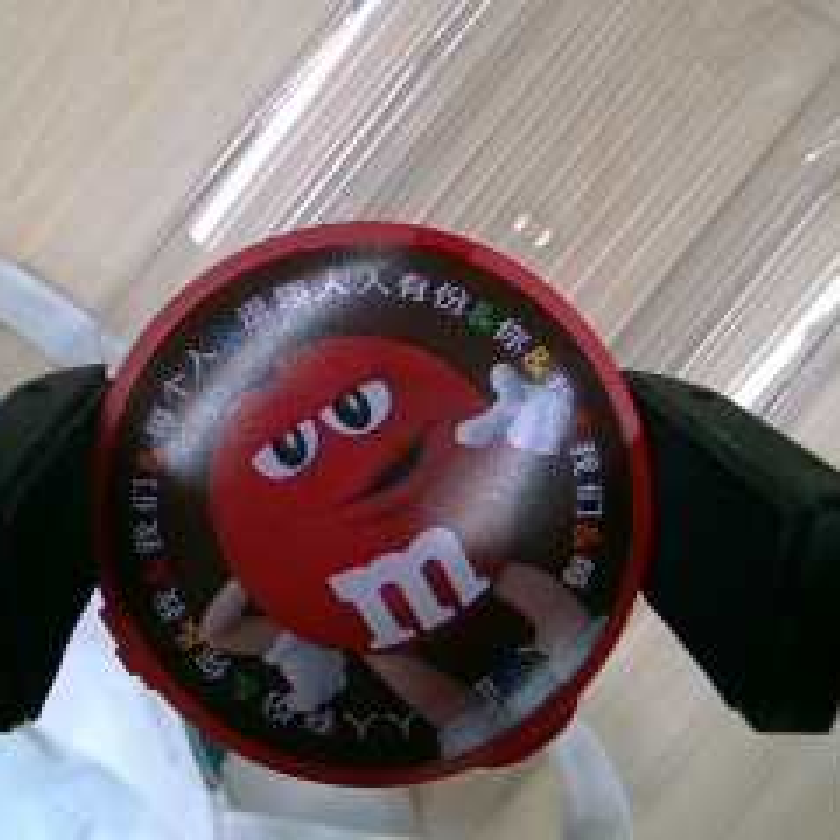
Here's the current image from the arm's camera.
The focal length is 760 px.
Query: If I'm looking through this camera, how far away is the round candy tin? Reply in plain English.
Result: Its depth is about 0.088 meters.
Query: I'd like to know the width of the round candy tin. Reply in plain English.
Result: It's about 0.065 meters across.
